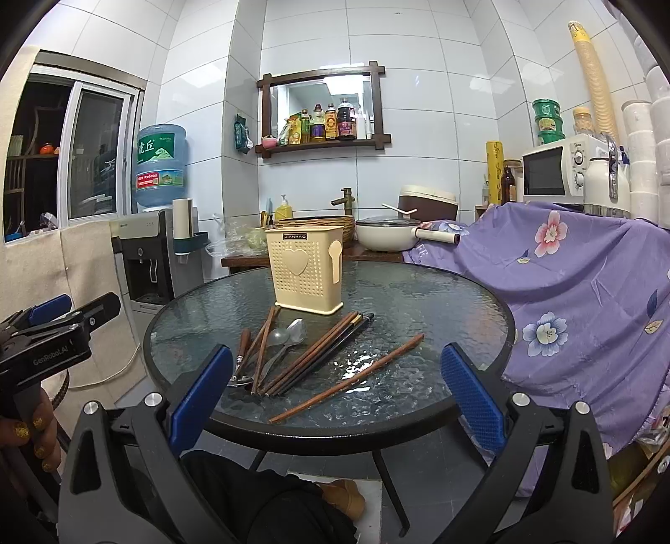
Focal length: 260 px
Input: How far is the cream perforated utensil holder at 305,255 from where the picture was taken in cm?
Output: Approximately 45.6 centimeters.
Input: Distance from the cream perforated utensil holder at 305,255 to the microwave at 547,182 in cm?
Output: Approximately 99.1 centimeters.
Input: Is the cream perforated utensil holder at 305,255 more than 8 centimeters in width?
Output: Yes.
